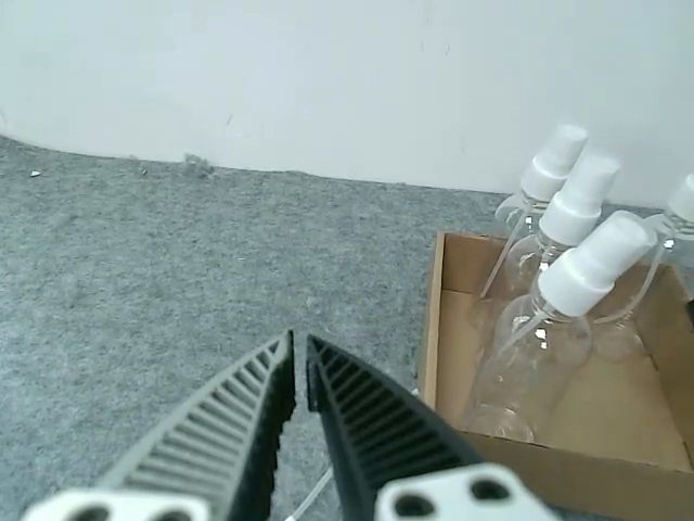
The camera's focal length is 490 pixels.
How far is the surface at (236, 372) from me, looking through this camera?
The camera is 11.3 cm from the surface at (236, 372).
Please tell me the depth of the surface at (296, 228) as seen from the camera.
About 37.8 cm from the camera.
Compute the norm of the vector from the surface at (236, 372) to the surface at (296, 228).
I'd say 27.0 cm.
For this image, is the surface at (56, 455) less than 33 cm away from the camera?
Yes
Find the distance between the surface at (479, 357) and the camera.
It's roughly 29.6 cm from the lens.
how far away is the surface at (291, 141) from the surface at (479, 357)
I'd say 31.0 cm.
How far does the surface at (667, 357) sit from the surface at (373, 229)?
Somewhere around 20.8 cm.
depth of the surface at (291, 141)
Depth: 50.6 cm.
